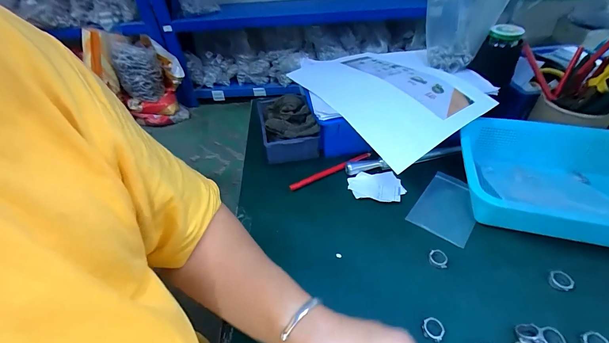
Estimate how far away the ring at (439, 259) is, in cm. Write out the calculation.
Opposite edges: (428, 259), (448, 259)
Physical span across the line of sight ≈ 2.5 cm
Span in the image = 448 − 428 = 20 px
Focal length ≈ 300 px
Distance from the camera = focal length × physical span / span in the image = 300 × 2.5 / 20 = 37.5 cm
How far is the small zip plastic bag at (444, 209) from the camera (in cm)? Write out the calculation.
Opposite edges: (420, 195), (475, 224)
Physical span across the line of sight ≈ 9.0 cm
Span in the image = √((475 − 420)² + (224 − 195)²) = 62 px
Distance from the camera = focal length × physical span / span in the image = 300 × 9.0 / 62 = 43.5 cm
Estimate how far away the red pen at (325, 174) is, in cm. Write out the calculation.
Opposite edges: (289, 189), (370, 153)
Physical span across the line of sight ≈ 14.5 cm
Span in the image = √((370 − 289)² + (189 − 153)²) = 89 px
Distance from the camera = focal length × physical span / span in the image = 300 × 14.5 / 89 = 48.9 cm
